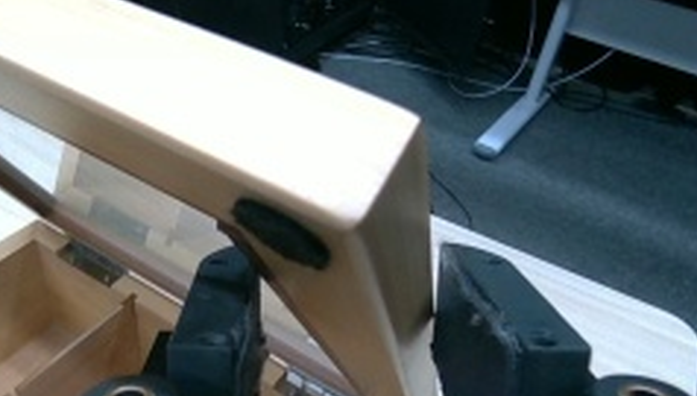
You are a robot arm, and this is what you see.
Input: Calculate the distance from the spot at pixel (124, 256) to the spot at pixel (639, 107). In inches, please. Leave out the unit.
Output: 85.3
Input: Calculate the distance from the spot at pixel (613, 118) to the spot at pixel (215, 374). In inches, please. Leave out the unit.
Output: 86.0
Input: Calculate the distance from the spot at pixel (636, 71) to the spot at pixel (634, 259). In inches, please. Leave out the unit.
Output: 34.8
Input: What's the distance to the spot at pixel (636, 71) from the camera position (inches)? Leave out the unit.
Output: 85.5
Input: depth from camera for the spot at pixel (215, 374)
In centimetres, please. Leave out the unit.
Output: 7.1
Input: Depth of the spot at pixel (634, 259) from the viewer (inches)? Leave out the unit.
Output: 60.3
